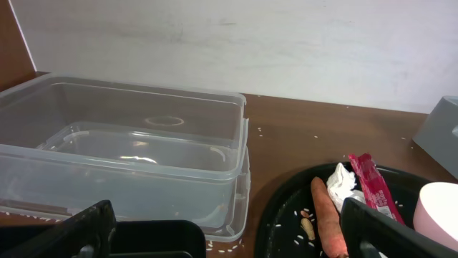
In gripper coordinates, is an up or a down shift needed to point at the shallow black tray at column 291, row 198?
down
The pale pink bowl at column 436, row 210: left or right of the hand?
right
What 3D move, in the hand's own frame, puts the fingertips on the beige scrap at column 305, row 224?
right by 3.7 inches, down by 6.2 inches, forward by 5.3 inches
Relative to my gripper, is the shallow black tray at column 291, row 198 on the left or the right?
right
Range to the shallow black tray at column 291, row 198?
12.7 inches
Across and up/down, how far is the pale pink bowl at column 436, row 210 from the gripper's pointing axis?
right by 9.6 inches, down by 5.2 inches
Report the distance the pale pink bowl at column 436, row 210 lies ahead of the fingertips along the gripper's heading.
5.2 inches
